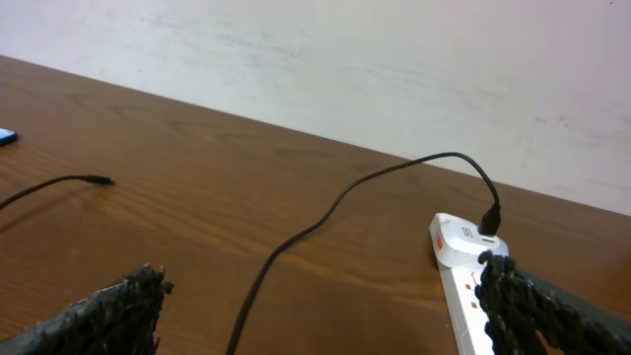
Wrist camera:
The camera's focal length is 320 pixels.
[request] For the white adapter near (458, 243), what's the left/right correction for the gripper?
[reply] right by 14.9 cm
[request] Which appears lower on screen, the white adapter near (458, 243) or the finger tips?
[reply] the finger tips
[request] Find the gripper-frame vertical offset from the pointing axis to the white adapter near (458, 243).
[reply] down by 12.7 cm
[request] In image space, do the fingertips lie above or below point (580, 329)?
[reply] above
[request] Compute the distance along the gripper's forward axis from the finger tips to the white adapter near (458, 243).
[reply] 19.8 cm
